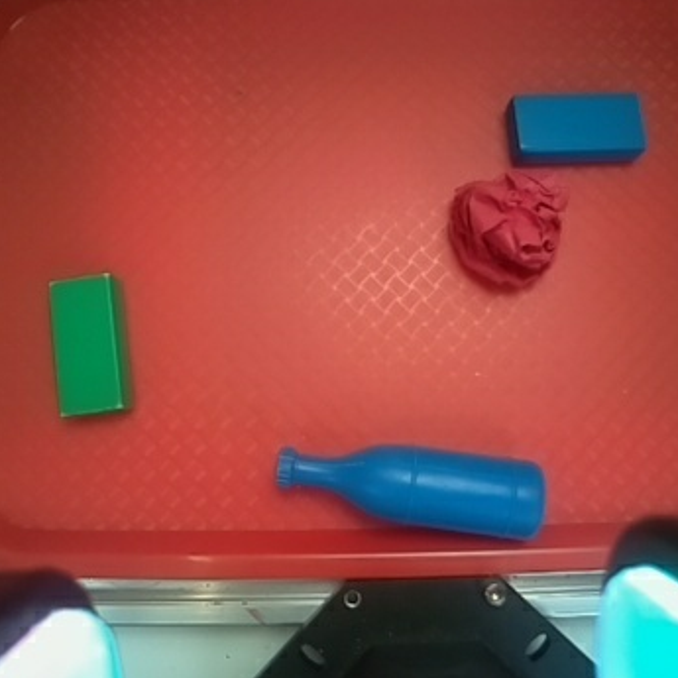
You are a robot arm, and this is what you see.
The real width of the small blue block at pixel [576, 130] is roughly 1.3 inches.
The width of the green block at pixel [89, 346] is 1.4 inches.
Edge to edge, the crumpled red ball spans 2.1 inches.
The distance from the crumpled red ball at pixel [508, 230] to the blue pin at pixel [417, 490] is 5.0 inches.
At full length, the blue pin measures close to 4.6 inches.
